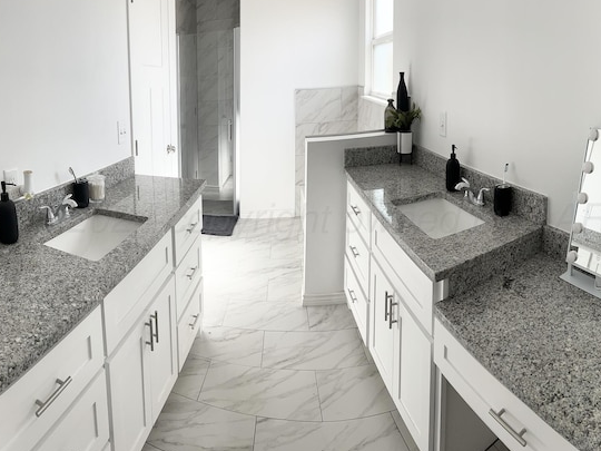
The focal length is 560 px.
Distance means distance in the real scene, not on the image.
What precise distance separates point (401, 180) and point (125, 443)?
1754 millimetres

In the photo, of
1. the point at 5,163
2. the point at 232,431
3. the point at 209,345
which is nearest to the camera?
the point at 5,163

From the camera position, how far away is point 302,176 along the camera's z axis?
18.7 ft

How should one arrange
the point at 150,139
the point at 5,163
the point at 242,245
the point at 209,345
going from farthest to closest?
the point at 242,245 → the point at 150,139 → the point at 209,345 → the point at 5,163

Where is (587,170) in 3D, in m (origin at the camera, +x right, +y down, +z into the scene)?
(0.81, -0.15, 1.56)

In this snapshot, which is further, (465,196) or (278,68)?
(278,68)

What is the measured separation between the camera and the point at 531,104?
6.41 ft

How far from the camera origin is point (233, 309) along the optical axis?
3.53 m

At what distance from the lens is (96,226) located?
2.36m

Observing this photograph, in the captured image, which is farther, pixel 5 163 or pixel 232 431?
pixel 232 431

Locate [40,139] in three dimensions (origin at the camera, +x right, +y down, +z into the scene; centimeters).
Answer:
(-98, -32, 217)

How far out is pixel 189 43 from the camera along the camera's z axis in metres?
5.86

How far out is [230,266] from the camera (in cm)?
435

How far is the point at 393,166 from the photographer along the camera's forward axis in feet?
10.7

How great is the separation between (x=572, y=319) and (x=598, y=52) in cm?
77

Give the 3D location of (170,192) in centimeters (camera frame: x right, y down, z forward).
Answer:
(-63, -16, 276)

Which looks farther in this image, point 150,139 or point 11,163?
point 150,139

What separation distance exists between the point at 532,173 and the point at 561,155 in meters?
0.19

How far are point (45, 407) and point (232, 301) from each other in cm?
241

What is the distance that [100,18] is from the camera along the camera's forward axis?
2706 mm

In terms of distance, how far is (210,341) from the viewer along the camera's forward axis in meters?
3.09

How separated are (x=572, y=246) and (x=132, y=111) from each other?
249 cm

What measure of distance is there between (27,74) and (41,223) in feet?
1.77
